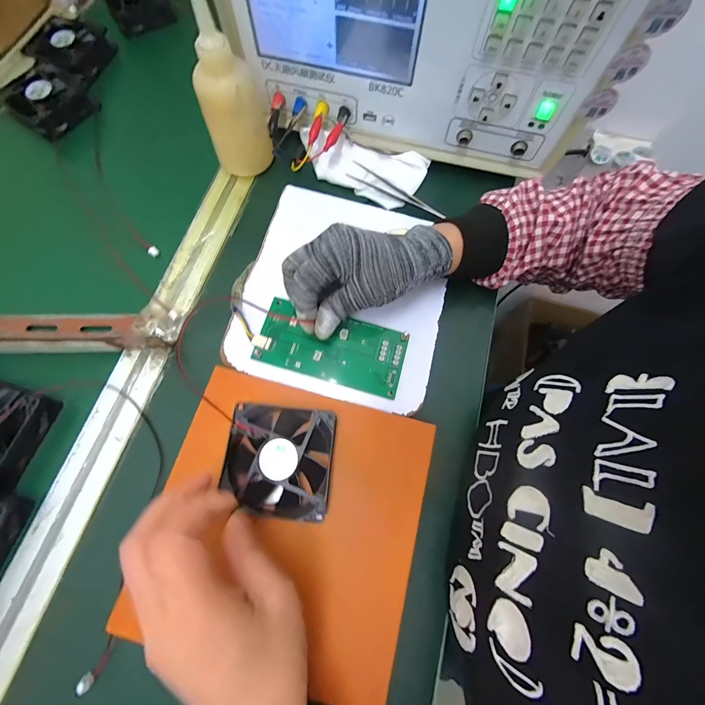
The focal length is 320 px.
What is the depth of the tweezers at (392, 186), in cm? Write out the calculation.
Edge pixels: (353, 162), (445, 219)
Real size parallel to the image plane ≈ 12.2 cm
Apparent size = √((445 - 353)² + (219 - 162)²) = 108 px
Depth = focal length · real size / apparent size = 320 · 12.2 / 108 = 36.1 cm
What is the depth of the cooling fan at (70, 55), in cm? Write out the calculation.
Edge pixels: (39, 29), (108, 65)
Real size parallel to the image plane ≈ 10.2 cm
Apparent size = √((108 - 39)² + (65 - 29)²) = 78 px
Depth = focal length · real size / apparent size = 320 · 10.2 / 78 = 41.8 cm
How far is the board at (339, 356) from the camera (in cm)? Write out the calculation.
Edge pixels: (261, 328), (402, 368)
Real size parallel to the image plane ≈ 13.5 cm
Apparent size = √((402 - 261)² + (368 - 328)²) = 147 px
Depth = focal length · real size / apparent size = 320 · 13.5 / 147 = 29.4 cm
